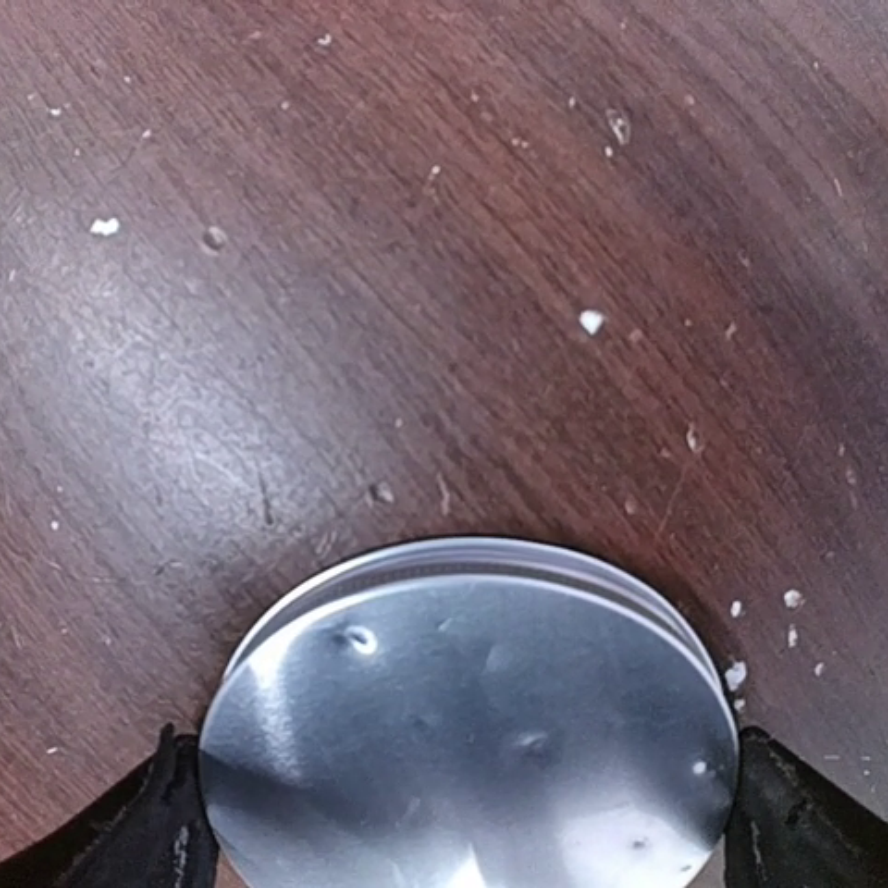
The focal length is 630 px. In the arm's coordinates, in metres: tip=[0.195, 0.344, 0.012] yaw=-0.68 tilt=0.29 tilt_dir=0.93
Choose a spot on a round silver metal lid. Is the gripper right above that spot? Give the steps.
Round silver metal lid: pixel (459, 713)
Going straight down, the gripper lands at: (468, 776)
Offset right in the picture ≈ -0.001 m
Offset up in the picture ≈ 0.021 m
Picture right, in the arm's axes = (cos(yaw), sin(yaw)) = (cos(-0.68), sin(-0.68)) = (0.778, -0.629)
Picture up, in the arm's axes = (-sin(yaw), cos(yaw)) = (0.629, 0.778)
Move = offset right × picture right + offset up × picture up = -0.001 × (0.778, -0.629) + 0.021 × (0.629, 0.778) = (0.012, 0.017) m
Target = tip + move = (0.195, 0.344) + (0.012, 0.017) = (0.207, 0.361) m
Distance to move = √(0.012² + 0.017²) = 0.021 m
Lined up (within 0.02 m)? 0.021 ≥ 0.02, so no
